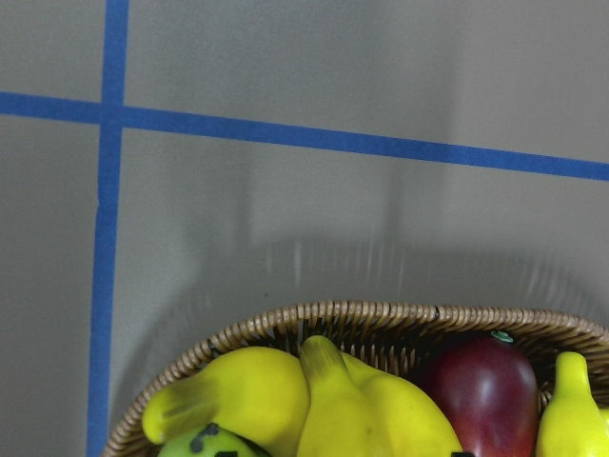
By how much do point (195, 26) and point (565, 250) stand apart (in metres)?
0.237

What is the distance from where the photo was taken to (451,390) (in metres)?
0.202

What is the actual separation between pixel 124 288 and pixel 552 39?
260mm

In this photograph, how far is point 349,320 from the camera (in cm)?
20.8

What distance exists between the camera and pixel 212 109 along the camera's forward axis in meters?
0.214

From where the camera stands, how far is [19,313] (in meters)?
0.214

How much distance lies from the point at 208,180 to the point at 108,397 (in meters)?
0.125

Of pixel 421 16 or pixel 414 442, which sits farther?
pixel 421 16

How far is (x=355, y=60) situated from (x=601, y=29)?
0.463 feet

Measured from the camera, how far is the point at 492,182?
0.244 m

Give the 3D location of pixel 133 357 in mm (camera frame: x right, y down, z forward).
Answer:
(-88, 67, 227)

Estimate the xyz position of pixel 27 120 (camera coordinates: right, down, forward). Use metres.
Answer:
(-0.128, -0.049, 0.202)

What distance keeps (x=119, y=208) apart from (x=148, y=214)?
0.046ft

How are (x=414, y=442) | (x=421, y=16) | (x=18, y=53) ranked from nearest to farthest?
1. (x=414, y=442)
2. (x=18, y=53)
3. (x=421, y=16)

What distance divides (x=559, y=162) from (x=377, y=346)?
0.146 m

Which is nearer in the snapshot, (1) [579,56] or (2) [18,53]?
(2) [18,53]

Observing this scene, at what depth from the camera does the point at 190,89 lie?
21.1 centimetres

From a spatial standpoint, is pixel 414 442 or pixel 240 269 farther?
pixel 240 269

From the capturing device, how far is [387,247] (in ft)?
0.786

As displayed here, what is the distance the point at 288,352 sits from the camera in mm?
209

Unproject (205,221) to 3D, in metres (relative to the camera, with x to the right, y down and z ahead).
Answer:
(-0.050, -0.003, 0.222)

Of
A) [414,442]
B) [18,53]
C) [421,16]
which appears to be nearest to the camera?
[414,442]

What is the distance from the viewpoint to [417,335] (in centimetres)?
22.8
